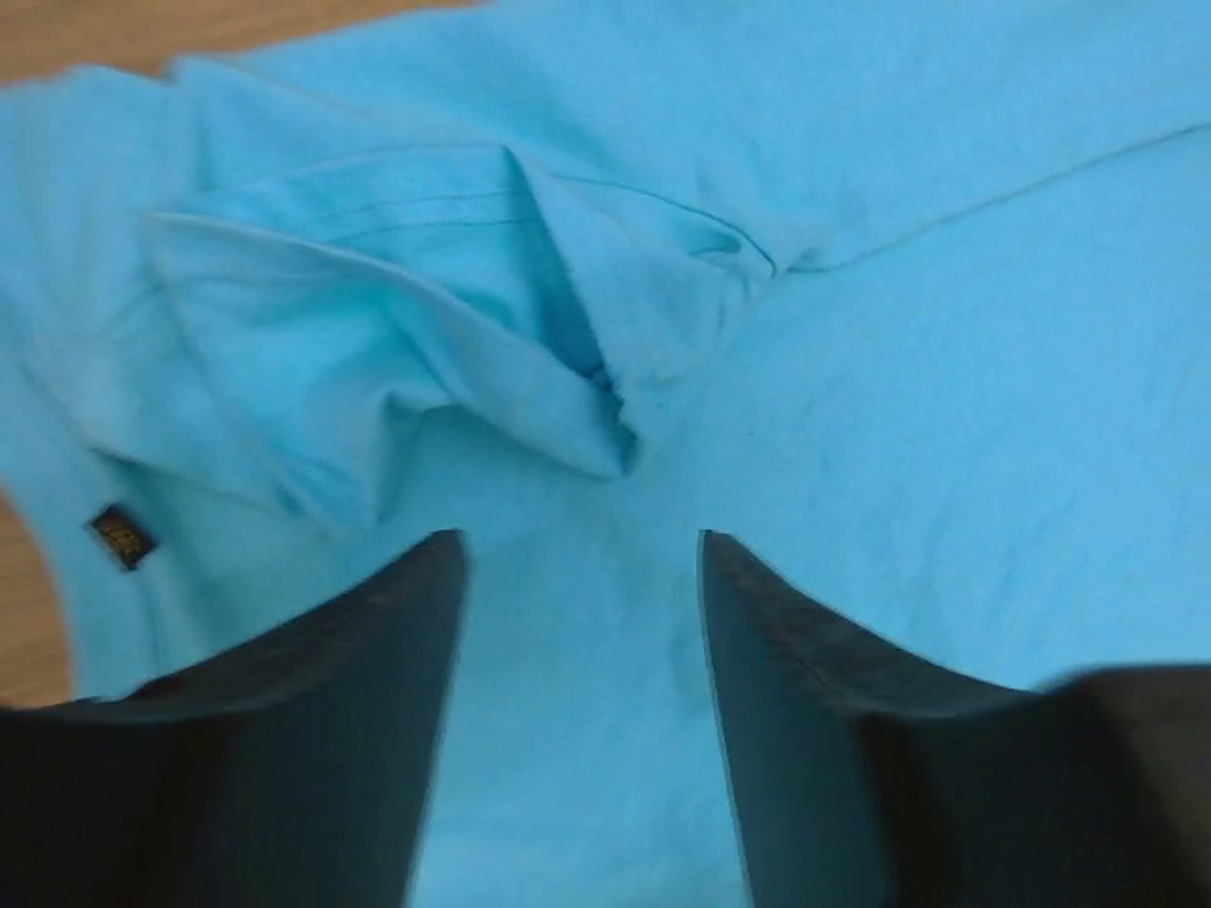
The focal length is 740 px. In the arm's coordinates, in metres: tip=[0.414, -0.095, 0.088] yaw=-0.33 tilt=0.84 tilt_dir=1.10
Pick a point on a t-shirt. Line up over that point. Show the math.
T-shirt: pixel (581, 284)
Going straight down, the gripper lands at: (554, 504)
Error right in the picture ≈ 0.007 m
Error up in the picture ≈ 0.062 m
Picture right, in the arm's axes = (cos(yaw), sin(yaw)) = (cos(-0.33), sin(-0.33)) = (0.946, -0.324)
Picture up, in the arm's axes = (-sin(yaw), cos(yaw)) = (0.324, 0.946)
Move = error right × picture right + error up × picture up = 0.007 × (0.946, -0.324) + 0.062 × (0.324, 0.946) = (0.027, 0.056) m
Target = tip + move = (0.414, -0.095) + (0.027, 0.056) = (0.441, -0.039) m
Length of the move = √(0.027² + 0.056²) = 0.062 m
Lined up before moving (within 0.02 m)? 0.062 ≥ 0.02, so no
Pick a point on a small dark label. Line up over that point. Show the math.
Small dark label: pixel (116, 528)
Going straight down, the gripper lands at: (554, 504)
Error right in the picture ≈ -0.121 m
Error up in the picture ≈ -0.004 m
Picture right, in the arm's axes = (cos(yaw), sin(yaw)) = (cos(-0.33), sin(-0.33)) = (0.946, -0.324)
Picture up, in the arm's axes = (-sin(yaw), cos(yaw)) = (0.324, 0.946)
Move = error right × picture right + error up × picture up = -0.121 × (0.946, -0.324) + (-0.004) × (0.324, 0.946) = (-0.116, 0.035) m
Target = tip + move = (0.414, -0.095) + (-0.116, 0.035) = (0.298, -0.060) m
Length of the move = √((-0.116)² + 0.035²) = 0.121 m
Lined up before moving (within 0.02 m)? 0.121 ≥ 0.02, so no
